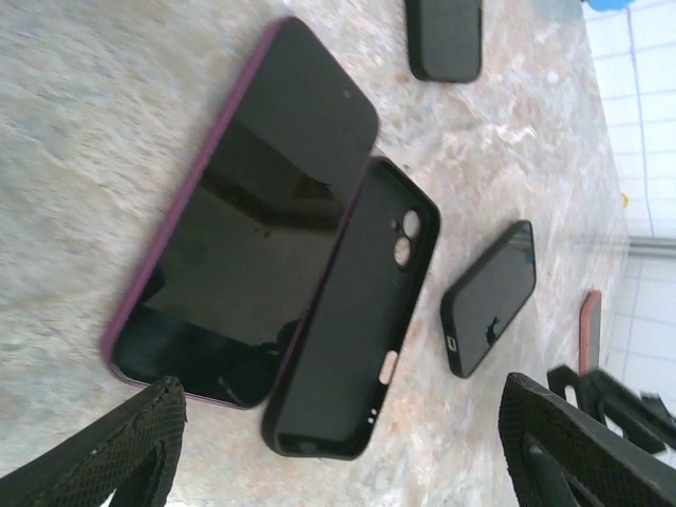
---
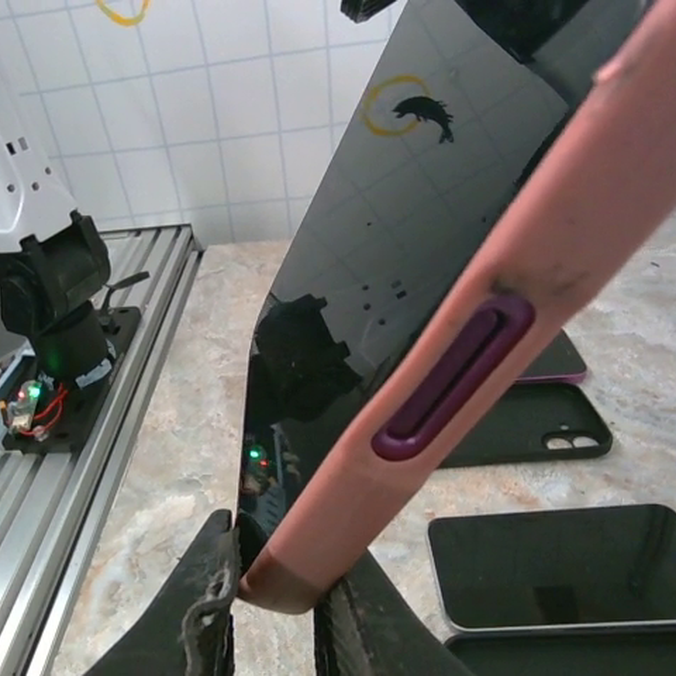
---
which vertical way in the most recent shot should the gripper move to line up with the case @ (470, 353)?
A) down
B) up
B) up
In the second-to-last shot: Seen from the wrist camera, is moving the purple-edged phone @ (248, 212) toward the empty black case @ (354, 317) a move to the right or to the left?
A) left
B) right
B) right
